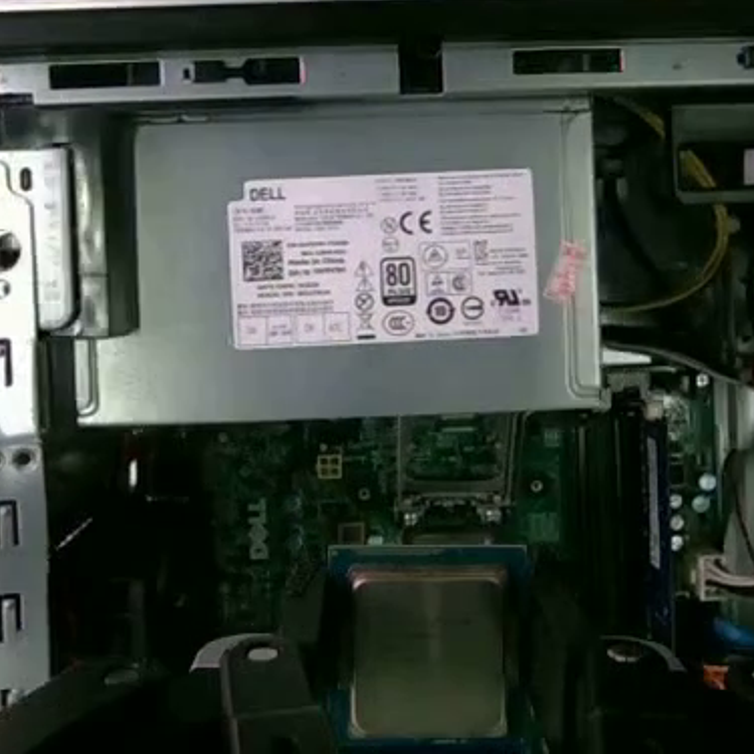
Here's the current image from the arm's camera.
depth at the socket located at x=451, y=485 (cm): 34.1
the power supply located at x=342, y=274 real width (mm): 78
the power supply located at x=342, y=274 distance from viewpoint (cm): 20.3
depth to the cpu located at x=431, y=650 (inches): 5.8
